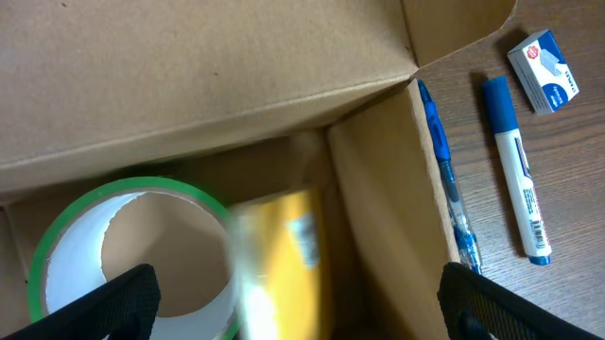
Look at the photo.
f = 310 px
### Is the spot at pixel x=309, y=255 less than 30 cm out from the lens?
yep

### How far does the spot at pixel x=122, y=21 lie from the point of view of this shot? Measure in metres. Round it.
0.08 m

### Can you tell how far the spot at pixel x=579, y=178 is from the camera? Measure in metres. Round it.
0.24 m

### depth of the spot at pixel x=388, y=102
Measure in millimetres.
115 mm

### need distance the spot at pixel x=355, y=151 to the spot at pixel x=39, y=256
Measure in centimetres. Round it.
15 cm

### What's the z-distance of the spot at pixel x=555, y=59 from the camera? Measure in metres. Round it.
0.22 m

